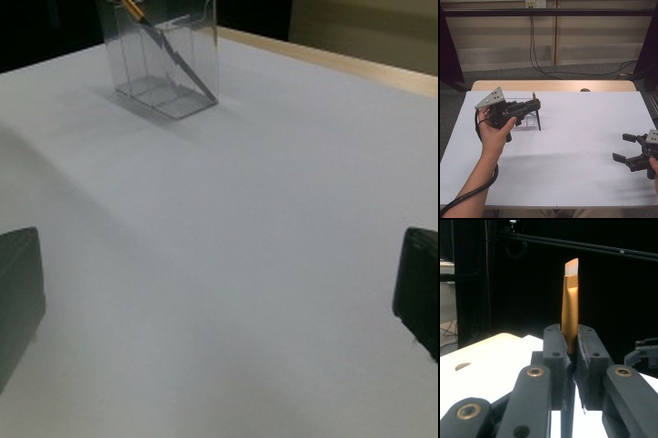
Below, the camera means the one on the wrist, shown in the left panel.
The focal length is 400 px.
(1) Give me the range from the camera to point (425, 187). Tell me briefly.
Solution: Point (425, 187) sits about 11.3 inches away.
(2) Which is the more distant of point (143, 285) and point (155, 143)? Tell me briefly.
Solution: The more distant is point (155, 143).
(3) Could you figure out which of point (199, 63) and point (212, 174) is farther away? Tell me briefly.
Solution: Point (199, 63) is farther.
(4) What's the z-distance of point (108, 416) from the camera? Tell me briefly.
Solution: Close to 6.7 inches.
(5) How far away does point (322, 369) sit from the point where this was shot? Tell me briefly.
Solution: Roughly 7.3 inches from the viewpoint.
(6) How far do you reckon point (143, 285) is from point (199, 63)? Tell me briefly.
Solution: Somewhere around 9.3 inches.
